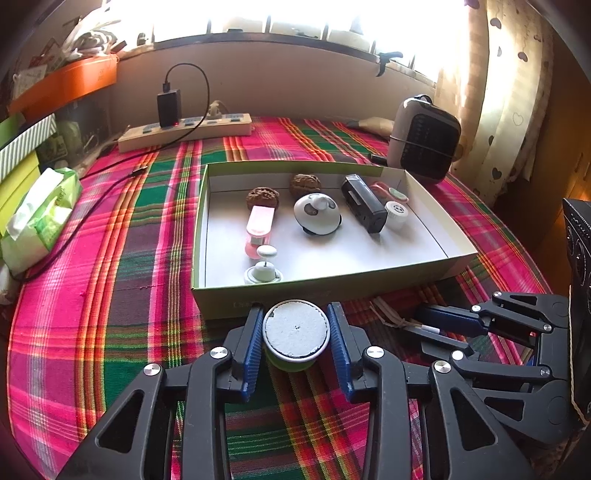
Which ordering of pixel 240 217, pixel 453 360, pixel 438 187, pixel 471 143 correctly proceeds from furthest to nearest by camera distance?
pixel 471 143 → pixel 438 187 → pixel 240 217 → pixel 453 360

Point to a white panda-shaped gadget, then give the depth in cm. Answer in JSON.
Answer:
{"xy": [317, 214], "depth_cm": 19.5}

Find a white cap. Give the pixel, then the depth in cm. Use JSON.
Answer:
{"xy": [396, 212], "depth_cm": 21.6}

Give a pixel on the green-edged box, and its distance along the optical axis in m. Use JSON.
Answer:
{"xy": [332, 286], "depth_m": 0.134}

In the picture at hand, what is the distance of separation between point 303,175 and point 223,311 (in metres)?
0.150

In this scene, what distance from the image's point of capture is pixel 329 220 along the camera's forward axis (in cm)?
19.9

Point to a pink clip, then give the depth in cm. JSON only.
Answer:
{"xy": [259, 231], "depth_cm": 15.8}

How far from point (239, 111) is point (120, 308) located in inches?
20.02

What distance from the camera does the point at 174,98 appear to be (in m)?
0.286

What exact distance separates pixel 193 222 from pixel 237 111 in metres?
0.414

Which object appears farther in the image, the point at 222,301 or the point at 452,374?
the point at 222,301

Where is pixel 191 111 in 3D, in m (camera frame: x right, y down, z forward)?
(-0.249, -0.334, 0.428)

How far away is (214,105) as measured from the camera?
0.344 m

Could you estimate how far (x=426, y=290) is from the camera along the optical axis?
6.94 inches

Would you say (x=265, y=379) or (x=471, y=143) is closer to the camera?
(x=265, y=379)

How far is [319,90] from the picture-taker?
18.34 inches

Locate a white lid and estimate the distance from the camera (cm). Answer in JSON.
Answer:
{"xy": [296, 331], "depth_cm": 10.6}

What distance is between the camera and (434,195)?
0.313 meters

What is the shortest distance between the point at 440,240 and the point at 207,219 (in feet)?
0.800

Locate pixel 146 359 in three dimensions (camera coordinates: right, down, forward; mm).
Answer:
(-93, 68, 109)

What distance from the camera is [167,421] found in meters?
0.052

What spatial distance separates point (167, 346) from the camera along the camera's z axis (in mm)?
118

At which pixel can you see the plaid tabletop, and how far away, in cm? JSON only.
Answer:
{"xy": [111, 295], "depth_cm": 13.1}
